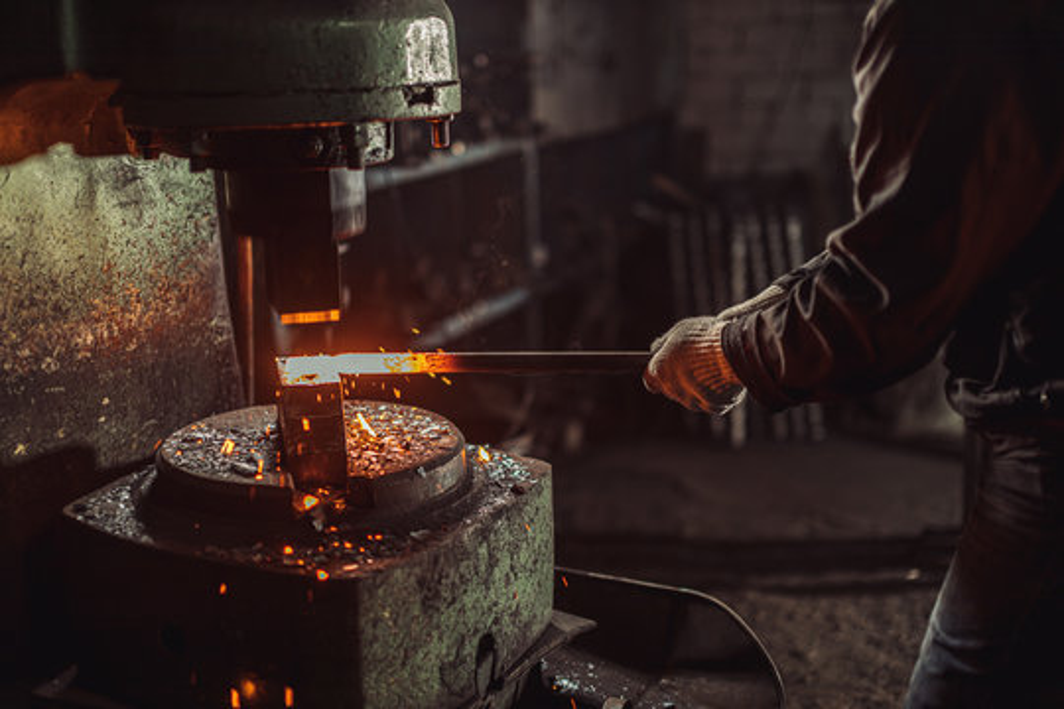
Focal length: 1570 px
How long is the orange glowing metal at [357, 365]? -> 0.20 metres
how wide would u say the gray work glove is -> 0.12 metres
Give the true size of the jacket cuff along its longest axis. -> 0.12 metres
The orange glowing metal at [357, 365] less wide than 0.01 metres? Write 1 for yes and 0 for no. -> 0
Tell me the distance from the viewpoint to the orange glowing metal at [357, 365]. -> 1.87 metres
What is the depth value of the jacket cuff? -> 1.84 metres
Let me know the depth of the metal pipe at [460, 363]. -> 1.91 metres
